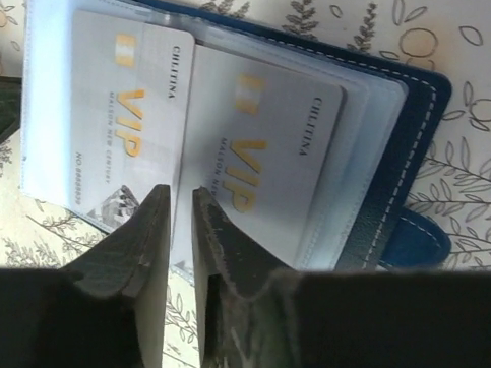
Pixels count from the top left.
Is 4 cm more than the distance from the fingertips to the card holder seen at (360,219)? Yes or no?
no
